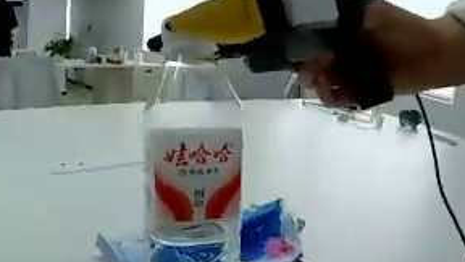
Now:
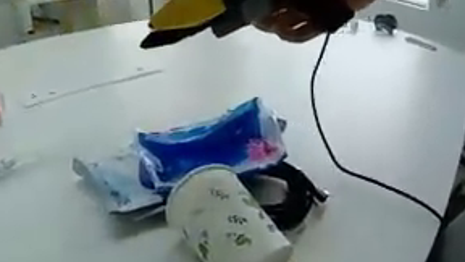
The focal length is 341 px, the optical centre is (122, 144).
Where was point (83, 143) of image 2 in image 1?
[107, 219]
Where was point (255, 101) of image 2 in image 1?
[279, 202]
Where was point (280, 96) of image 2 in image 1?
[301, 193]
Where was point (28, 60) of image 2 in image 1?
[60, 125]
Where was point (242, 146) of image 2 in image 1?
[261, 243]
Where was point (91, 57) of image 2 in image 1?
[122, 133]
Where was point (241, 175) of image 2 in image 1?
out of view
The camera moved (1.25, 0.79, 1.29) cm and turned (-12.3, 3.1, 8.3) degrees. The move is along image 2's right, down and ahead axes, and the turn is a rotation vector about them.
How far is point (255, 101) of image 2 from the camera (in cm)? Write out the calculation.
Same point in image 1: (279, 202)
Lens distortion: too large to triangulate
Depth ≈ 31.8 cm
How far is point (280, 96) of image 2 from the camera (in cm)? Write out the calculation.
Same point in image 1: (301, 193)
Lens distortion: too large to triangulate
Depth ≈ 53.1 cm
